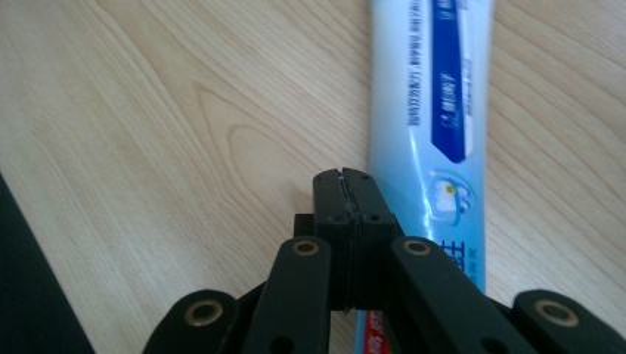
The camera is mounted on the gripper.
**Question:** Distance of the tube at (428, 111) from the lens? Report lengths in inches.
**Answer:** 4.5 inches.

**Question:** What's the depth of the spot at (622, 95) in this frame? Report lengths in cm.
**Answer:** 12.9 centimeters.

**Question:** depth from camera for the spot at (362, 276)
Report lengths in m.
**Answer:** 0.076 meters.

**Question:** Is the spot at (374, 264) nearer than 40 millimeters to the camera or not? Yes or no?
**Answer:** No.

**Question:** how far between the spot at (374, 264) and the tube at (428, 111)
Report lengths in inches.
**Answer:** 2.5 inches.

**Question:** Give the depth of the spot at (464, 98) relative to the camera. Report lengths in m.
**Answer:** 0.113 meters.

